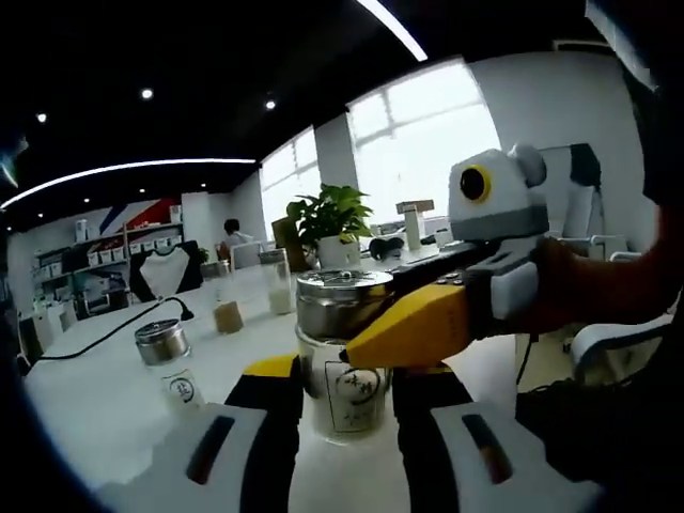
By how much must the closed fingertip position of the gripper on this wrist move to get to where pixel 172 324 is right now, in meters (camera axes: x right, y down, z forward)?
(-0.131, 0.001, 0.000)

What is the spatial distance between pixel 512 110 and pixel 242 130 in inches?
148.43

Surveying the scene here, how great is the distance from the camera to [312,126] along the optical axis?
9.845ft

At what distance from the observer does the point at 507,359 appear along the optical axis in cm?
14.8

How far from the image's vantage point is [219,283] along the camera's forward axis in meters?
0.321

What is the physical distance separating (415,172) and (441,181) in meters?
0.320

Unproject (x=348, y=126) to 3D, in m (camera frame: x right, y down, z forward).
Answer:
(-0.011, -1.706, 2.626)

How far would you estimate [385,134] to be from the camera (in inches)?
93.90

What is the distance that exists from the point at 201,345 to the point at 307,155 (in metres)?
3.454

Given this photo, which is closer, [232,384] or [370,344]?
[370,344]

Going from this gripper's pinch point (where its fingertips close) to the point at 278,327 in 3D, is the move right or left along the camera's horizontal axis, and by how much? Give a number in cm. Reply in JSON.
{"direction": "left", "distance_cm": 11.4}

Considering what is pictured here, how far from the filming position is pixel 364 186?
270.2 cm

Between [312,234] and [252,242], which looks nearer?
[312,234]

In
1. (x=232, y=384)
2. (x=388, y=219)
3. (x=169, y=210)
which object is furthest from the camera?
(x=169, y=210)

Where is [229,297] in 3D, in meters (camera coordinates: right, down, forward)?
(-0.201, 0.070, 0.332)

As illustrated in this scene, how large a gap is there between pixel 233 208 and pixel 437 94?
4969 millimetres

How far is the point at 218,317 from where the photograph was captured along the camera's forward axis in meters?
0.320

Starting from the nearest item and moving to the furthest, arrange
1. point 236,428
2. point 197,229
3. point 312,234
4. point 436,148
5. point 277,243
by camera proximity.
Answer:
point 236,428
point 312,234
point 277,243
point 436,148
point 197,229

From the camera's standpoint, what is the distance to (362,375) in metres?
0.080

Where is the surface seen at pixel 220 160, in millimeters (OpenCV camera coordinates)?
(-2207, -1621, 3136)

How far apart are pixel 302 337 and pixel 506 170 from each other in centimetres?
14.8

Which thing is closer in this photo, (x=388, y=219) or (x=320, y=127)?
(x=388, y=219)

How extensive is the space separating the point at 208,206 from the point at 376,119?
422.7cm

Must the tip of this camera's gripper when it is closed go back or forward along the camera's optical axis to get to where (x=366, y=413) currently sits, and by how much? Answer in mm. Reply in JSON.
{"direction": "back", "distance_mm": 40}

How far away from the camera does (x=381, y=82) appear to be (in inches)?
85.03

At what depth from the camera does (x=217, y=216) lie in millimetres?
4629

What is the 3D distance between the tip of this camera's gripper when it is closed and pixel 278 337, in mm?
216
